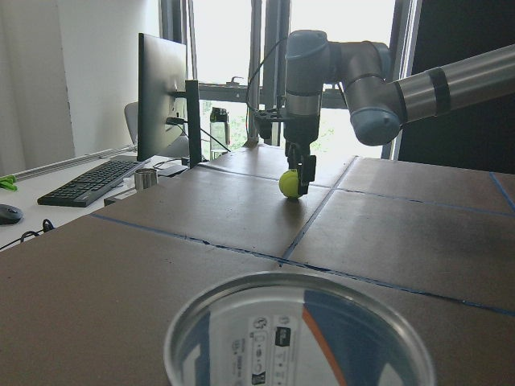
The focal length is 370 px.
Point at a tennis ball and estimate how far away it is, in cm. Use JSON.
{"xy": [288, 181], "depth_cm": 81.9}
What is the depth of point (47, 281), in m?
0.50
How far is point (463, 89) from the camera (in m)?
0.62
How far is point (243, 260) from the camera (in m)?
0.58
